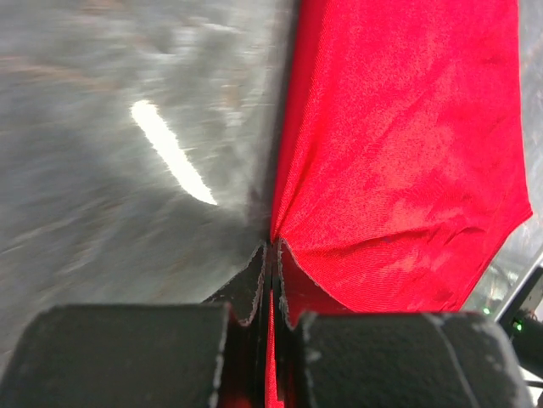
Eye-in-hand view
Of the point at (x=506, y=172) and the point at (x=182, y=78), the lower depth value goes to the point at (x=182, y=78).
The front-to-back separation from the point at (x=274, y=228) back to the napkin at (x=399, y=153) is 0.043 m.
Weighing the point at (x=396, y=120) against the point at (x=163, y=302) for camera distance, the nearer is the point at (x=163, y=302).
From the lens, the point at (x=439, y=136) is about 0.207 m away.
